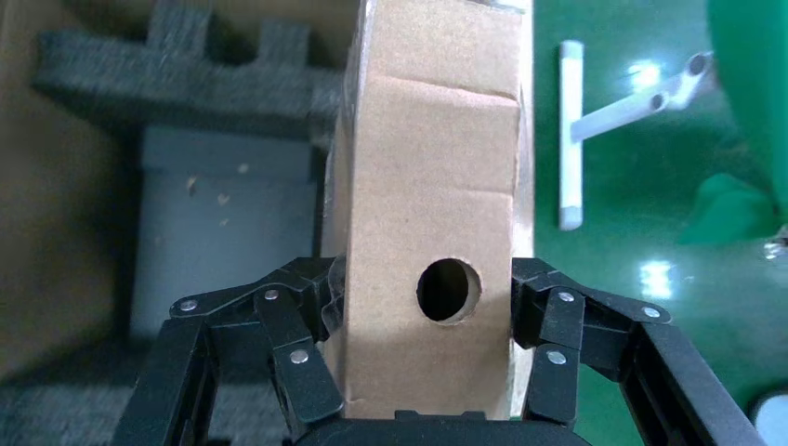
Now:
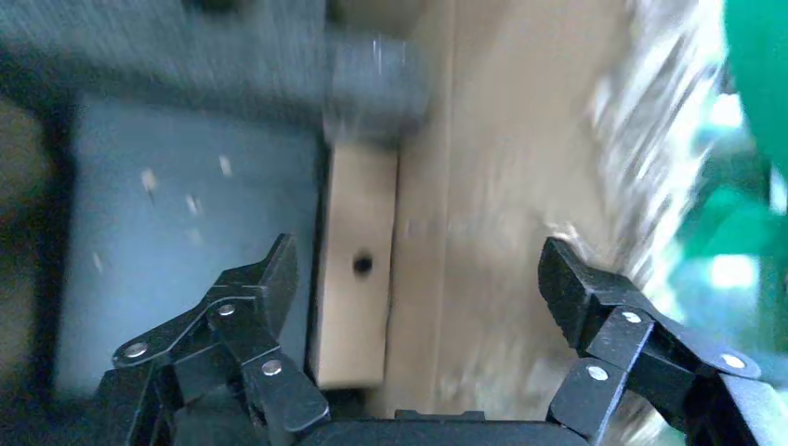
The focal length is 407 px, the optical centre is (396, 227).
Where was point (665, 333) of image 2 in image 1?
on the gripper
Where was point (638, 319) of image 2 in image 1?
on the gripper
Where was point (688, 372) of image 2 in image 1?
on the gripper
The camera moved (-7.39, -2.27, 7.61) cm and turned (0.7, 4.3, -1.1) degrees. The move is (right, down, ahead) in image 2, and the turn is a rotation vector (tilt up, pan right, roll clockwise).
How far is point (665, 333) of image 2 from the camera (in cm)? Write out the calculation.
In image 1: it moves with the camera, so can't triangulate
Depth by eye ≈ 9.9 cm
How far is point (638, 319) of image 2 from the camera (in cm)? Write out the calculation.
In image 1: it moves with the camera, so can't triangulate
Depth by eye ≈ 10.1 cm
